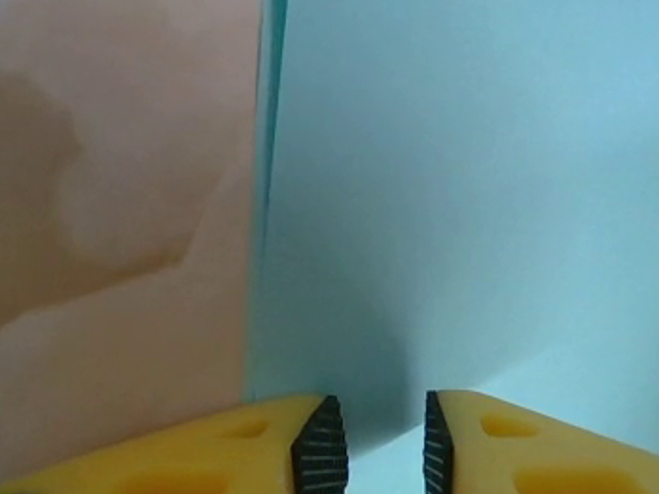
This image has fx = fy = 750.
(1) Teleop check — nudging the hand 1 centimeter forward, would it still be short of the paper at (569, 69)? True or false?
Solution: True.
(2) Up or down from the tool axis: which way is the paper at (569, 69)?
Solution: up
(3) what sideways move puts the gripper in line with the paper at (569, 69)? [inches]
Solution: 1.0 to the right
